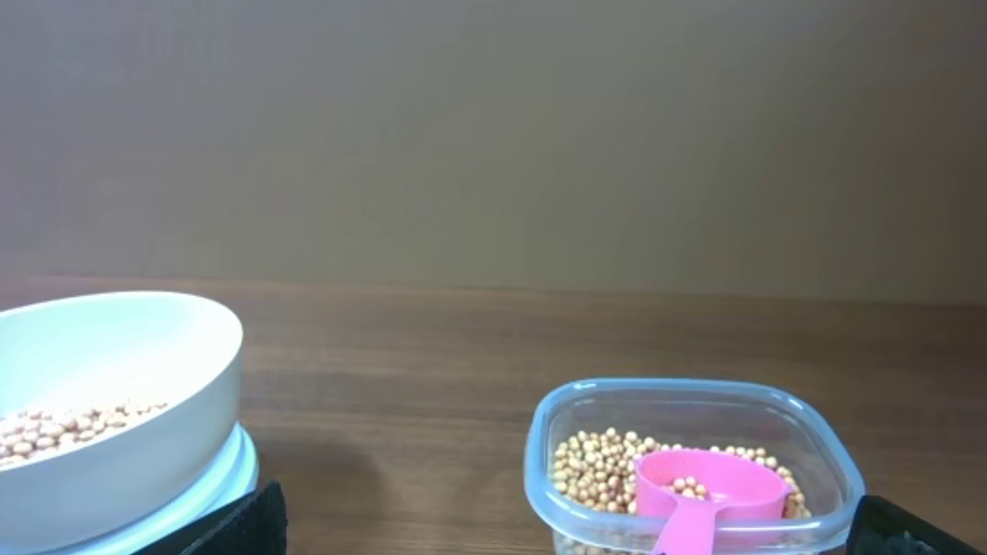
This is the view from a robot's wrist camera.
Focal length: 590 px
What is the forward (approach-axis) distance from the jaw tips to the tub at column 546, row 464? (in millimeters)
It's 155 millimeters.
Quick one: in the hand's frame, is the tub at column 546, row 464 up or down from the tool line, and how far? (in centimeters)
It's 11.5 centimeters down in the gripper's frame.
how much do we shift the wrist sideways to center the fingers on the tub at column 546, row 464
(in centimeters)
Should be 1.2 centimeters to the left.
